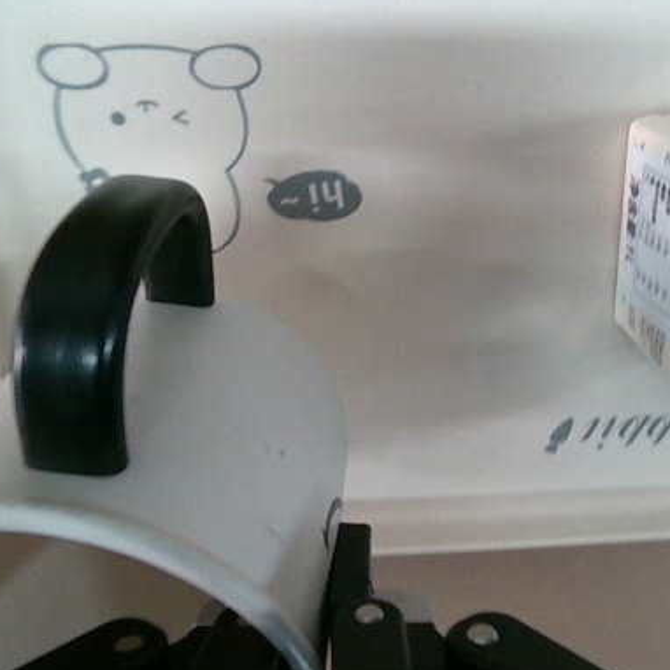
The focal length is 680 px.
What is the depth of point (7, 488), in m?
0.101
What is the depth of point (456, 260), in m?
0.223
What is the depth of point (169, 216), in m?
0.113
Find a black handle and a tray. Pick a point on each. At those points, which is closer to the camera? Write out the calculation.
Black handle: at (137, 228), depth: about 10.5 cm
Tray: at (397, 88), depth: about 19.6 cm
Depths: 10.5 < 19.6
Answer: black handle
